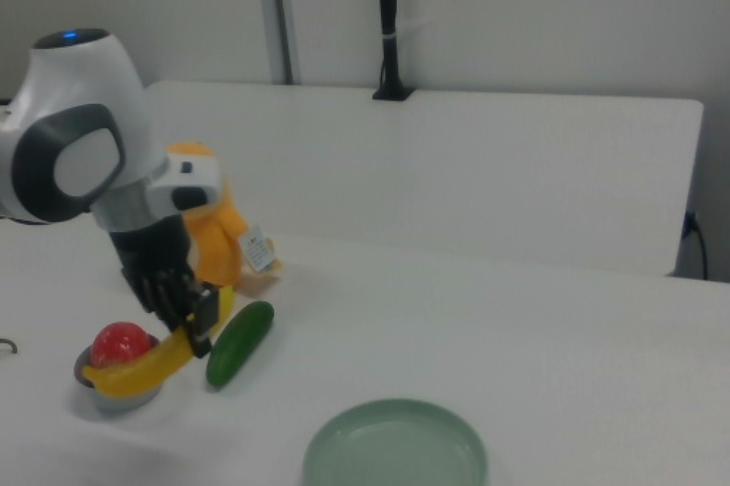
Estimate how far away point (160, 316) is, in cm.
93.6
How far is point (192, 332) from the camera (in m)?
0.908
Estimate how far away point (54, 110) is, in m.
0.713
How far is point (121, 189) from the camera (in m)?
0.793
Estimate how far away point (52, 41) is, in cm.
74.5
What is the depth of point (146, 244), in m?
0.835
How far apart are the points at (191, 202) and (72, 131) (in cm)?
14.6
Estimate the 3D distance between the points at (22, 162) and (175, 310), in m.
0.255
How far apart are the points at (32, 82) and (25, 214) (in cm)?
11.0
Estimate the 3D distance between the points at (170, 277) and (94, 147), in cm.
18.6
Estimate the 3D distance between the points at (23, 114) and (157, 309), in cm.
28.3
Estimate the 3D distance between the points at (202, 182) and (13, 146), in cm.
18.2
